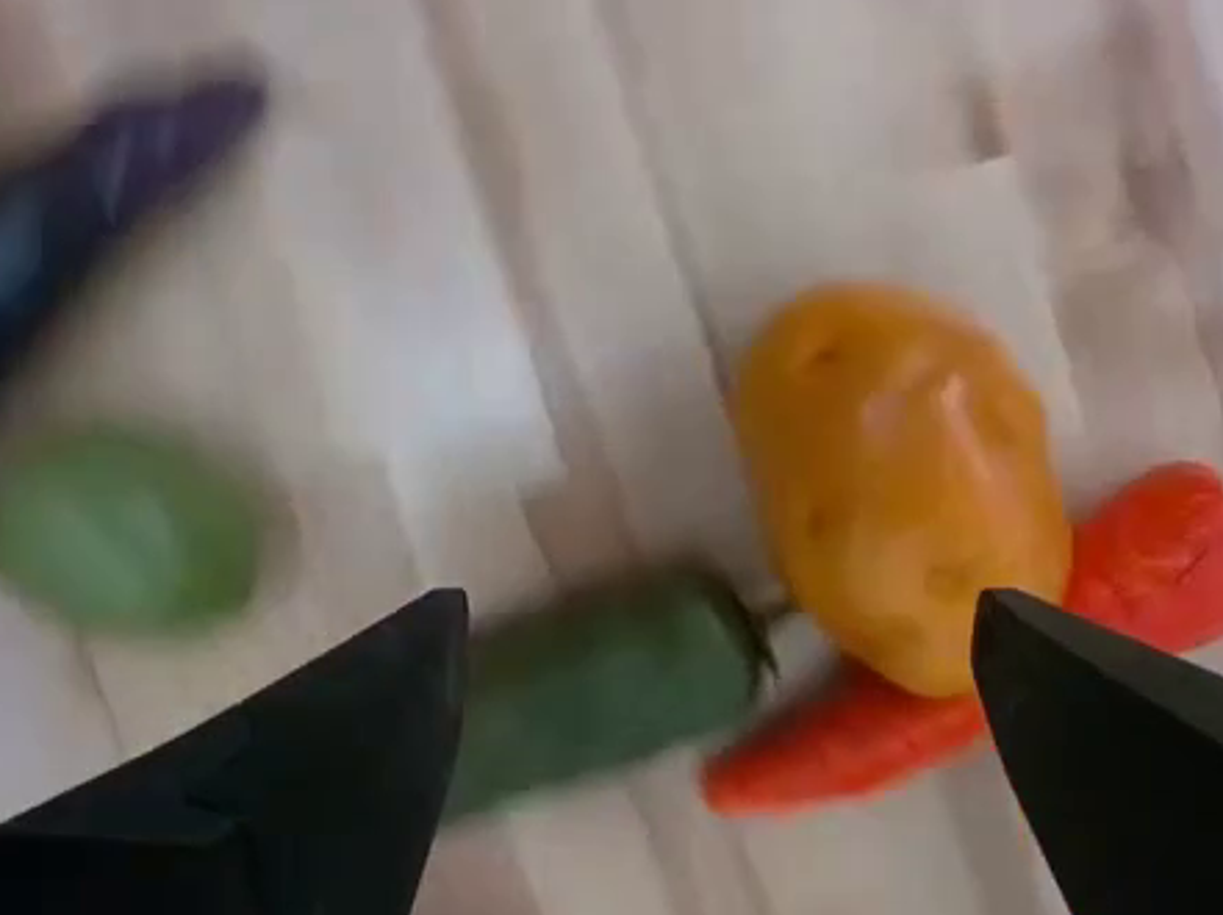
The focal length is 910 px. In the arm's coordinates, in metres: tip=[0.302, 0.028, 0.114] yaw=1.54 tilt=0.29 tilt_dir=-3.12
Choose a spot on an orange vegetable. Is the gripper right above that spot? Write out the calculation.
Orange vegetable: at (888, 411)
Spot straight below the gripper: (709, 525)
Offset right in the picture: about 0.033 m
Offset up in the picture: about 0.028 m
Picture right, in the arm's axes = (cos(yaw), sin(yaw)) = (cos(1.54), sin(1.54)) = (0.031, 1.000)
Picture up, in the arm's axes = (-sin(yaw), cos(yaw)) = (-1.000, 0.031)
Move = offset right * picture right + offset up * picture up = 0.033 * (0.031, 1.000) + 0.028 * (-1.000, 0.031) = (-0.027, 0.034) m
Goal = tip + move = (0.302, 0.028) + (-0.027, 0.034) = (0.275, 0.062) m
Length of the move = sqrt((-0.027)^2 + 0.034^2) = 0.043 m
Lined up (within 0.02 m)? 0.043 >= 0.02, so no
